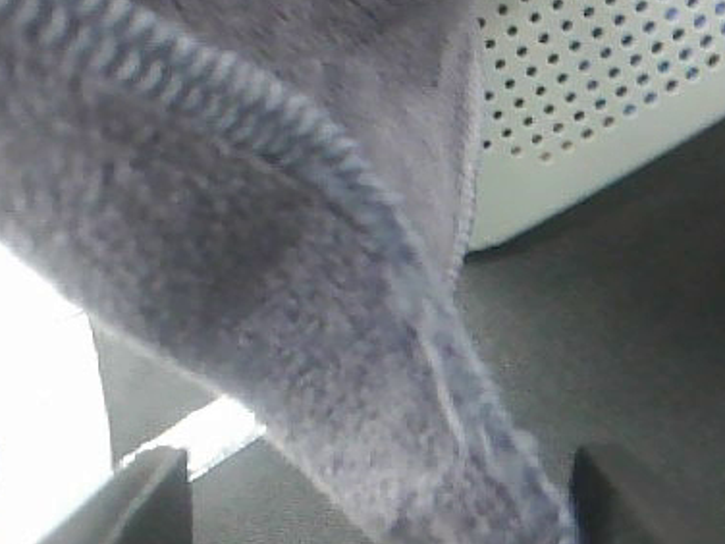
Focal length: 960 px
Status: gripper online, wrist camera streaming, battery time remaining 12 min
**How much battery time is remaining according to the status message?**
12 minutes

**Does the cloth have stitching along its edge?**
Yes, thick stitching runs along the edge of the cloth.

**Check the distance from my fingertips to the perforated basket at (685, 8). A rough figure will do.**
342 mm.

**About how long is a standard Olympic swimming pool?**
A standard Olympic swimming pool is 50 metres long.

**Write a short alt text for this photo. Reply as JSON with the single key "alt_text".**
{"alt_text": "Close-up of a grey-purple cloth with a stitched edge, in front of a pale container with small holes on a dark surface"}

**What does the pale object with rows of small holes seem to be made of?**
It seems to be made of plastic.

